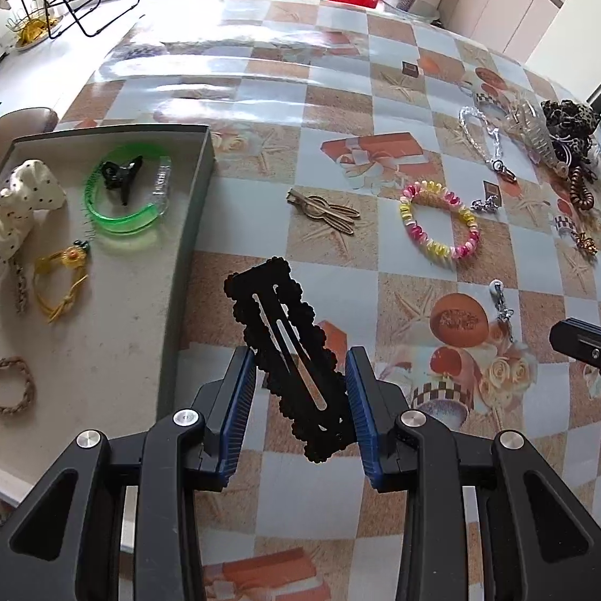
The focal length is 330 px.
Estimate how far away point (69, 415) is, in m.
0.169
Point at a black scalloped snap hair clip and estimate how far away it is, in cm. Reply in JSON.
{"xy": [283, 310], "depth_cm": 13.0}
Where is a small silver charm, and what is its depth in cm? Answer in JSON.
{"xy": [497, 290], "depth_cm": 23.4}
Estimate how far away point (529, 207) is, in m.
0.270
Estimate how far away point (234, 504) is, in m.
0.167
